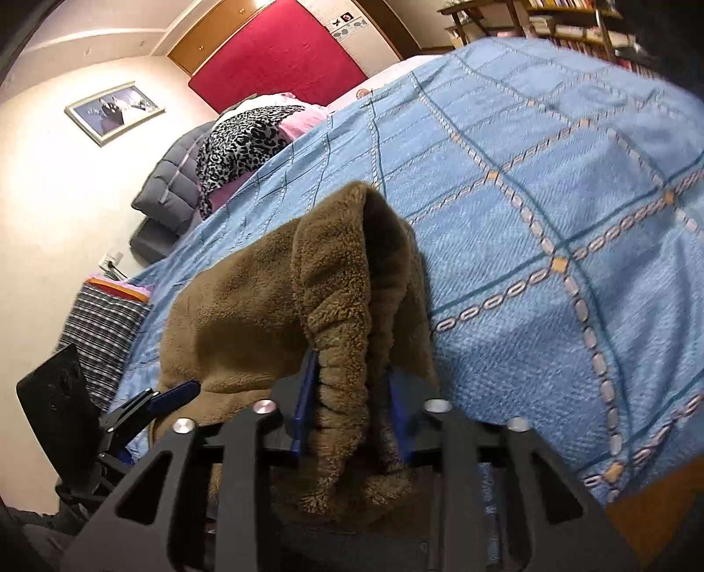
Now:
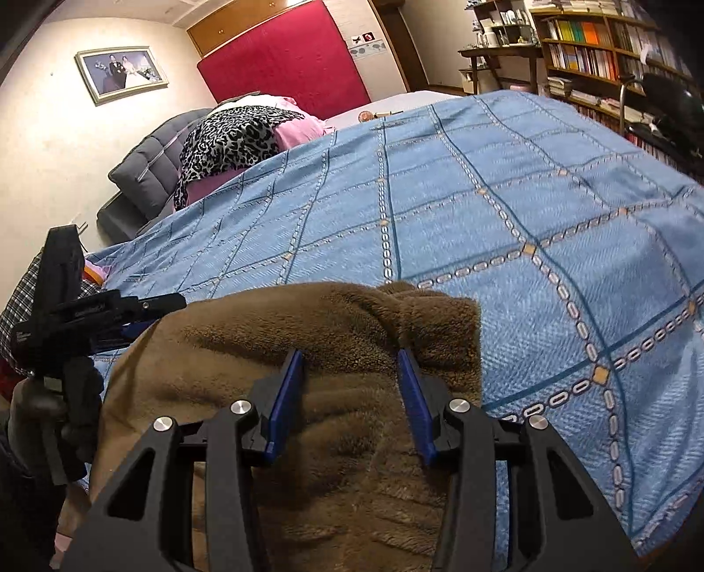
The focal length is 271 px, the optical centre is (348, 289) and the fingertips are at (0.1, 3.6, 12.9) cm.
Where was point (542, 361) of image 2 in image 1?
[499, 260]
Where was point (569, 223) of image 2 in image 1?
[530, 145]
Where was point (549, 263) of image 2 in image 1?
[508, 182]
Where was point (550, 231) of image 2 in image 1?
[512, 156]
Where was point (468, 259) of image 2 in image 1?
[440, 196]
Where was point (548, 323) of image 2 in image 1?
[503, 228]
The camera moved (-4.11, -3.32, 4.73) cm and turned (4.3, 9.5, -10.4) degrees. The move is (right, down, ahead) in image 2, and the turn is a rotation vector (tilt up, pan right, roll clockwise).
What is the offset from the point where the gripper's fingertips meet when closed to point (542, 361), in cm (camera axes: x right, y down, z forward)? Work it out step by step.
Same point in image 1: (499, 260)
Lens distortion: too large to triangulate
Estimated depth ≈ 12.4 cm
Right of the camera ≈ 11.3 cm
Down from the camera ≈ 4.2 cm
Offset = (right, down, depth) - fingertips = (11.3, 4.2, 12.4) - (0.1, 3.6, 12.9) = (11.2, 0.6, -0.5) cm
Would the fingertips close on that exact spot? no
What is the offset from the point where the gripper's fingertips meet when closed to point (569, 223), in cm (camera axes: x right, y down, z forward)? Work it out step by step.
Same point in image 1: (530, 145)
Lens distortion: too large to triangulate
Estimated depth ≈ 18.8 cm
Right of the camera ≈ 21.1 cm
Down from the camera ≈ -6.2 cm
Offset = (right, down, depth) - fingertips = (21.1, -6.2, 18.8) - (0.1, 3.6, 12.9) = (21.0, -9.8, 5.9) cm
Would the fingertips close on that exact spot? no
